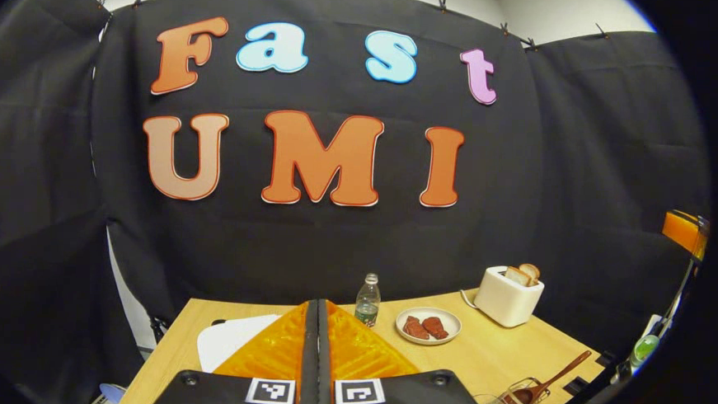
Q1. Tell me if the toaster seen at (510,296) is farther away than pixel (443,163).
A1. no

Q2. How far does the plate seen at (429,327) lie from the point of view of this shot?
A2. approx. 67.2 centimetres

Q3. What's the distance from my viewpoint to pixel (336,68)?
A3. approx. 74.2 centimetres

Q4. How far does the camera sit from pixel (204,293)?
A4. approx. 82.0 centimetres

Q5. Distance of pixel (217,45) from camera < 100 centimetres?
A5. yes

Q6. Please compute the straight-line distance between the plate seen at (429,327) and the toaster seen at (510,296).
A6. approx. 26.4 centimetres

